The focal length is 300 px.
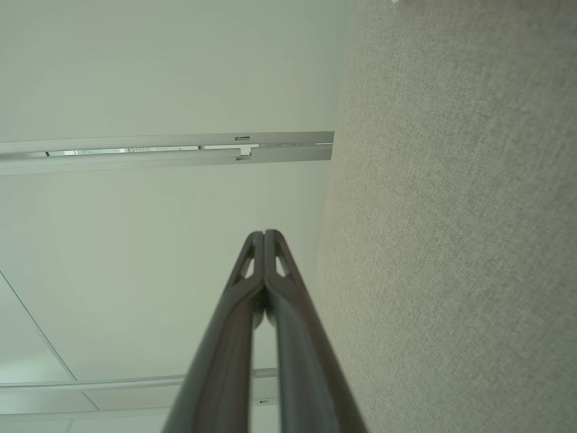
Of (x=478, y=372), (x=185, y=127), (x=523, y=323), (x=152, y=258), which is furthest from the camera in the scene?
(x=152, y=258)

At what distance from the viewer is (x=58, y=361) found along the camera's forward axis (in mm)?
1015

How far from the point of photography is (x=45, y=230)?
72.4 centimetres

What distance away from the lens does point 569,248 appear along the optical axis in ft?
0.41

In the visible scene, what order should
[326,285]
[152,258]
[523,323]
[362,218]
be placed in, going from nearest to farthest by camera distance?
[523,323]
[362,218]
[326,285]
[152,258]

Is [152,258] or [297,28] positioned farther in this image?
[152,258]

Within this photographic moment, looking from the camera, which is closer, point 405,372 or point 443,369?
point 443,369

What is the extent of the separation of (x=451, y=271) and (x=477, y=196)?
4.8 cm

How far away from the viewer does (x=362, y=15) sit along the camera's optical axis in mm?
299

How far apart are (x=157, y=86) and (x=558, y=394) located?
71.0cm

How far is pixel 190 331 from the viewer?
104.5 centimetres

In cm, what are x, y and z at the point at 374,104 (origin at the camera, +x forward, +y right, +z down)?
(27.4, 7.6, -9.9)

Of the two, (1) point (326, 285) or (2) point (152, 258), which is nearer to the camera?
(1) point (326, 285)

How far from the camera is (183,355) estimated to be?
3.663ft

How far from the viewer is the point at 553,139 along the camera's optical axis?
0.415 ft

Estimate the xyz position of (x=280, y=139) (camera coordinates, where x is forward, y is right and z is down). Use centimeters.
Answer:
(72.1, -1.9, -18.6)

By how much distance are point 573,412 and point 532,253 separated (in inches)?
2.56

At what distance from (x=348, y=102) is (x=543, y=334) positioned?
277 millimetres

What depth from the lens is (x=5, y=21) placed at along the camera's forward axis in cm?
48.4

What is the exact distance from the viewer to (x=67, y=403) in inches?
45.42

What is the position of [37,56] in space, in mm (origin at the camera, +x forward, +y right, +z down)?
(528, -501, -322)

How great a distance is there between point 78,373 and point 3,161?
91.5 cm

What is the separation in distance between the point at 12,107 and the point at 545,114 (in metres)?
0.85
